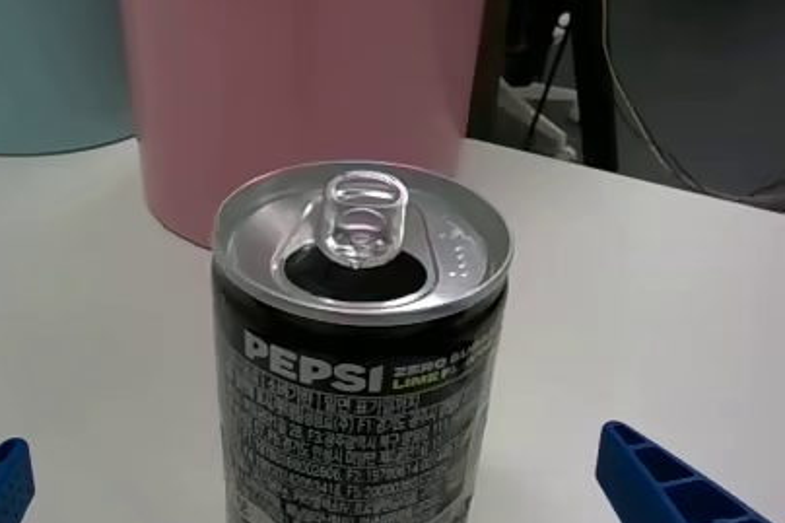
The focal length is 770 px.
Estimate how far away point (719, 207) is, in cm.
35.9
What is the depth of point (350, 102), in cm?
27.4
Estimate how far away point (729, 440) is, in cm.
23.0
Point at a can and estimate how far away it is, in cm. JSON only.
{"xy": [358, 426], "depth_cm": 12.2}
